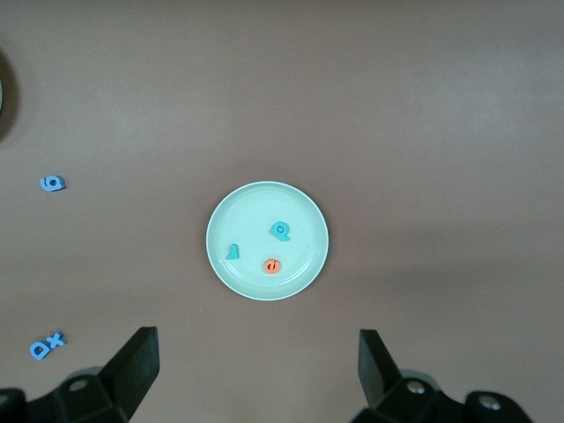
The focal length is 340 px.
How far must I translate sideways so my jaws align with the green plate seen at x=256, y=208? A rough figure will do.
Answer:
32 mm left
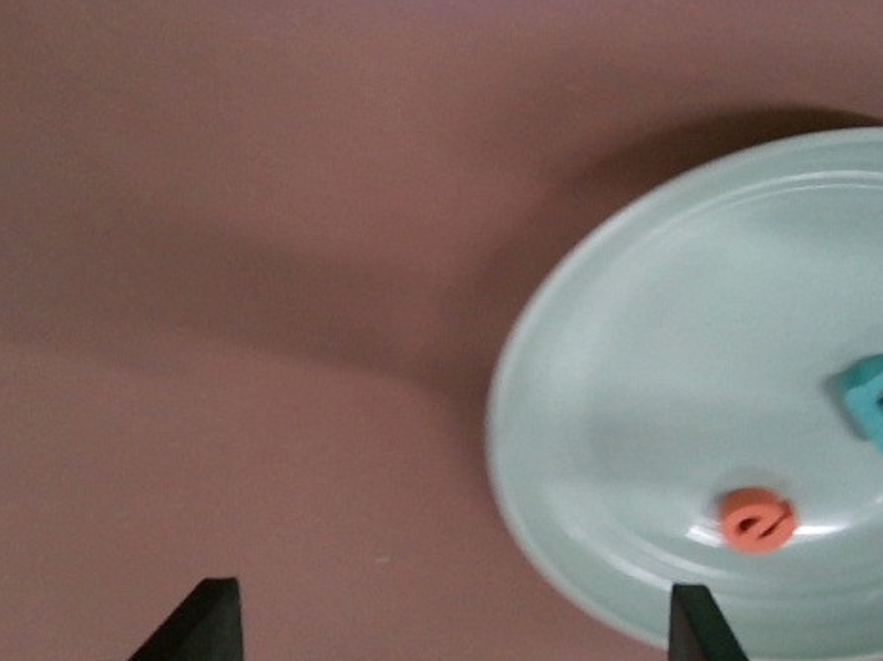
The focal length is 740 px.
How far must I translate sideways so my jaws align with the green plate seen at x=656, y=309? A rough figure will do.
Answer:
56 mm right
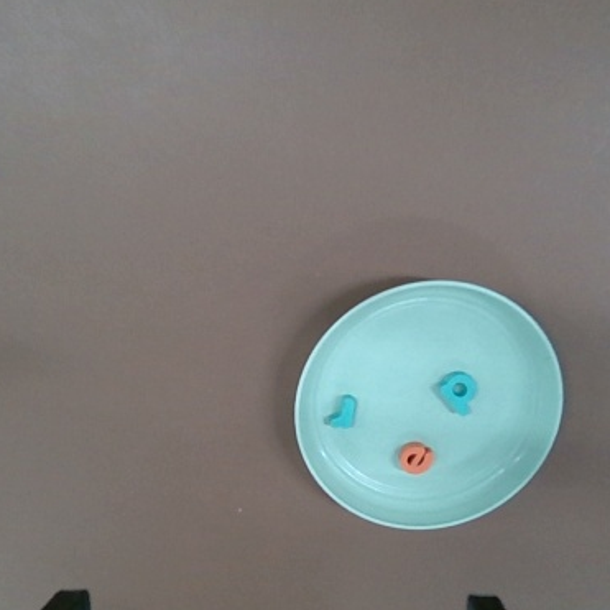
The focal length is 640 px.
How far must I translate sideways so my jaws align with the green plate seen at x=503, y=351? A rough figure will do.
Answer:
146 mm right
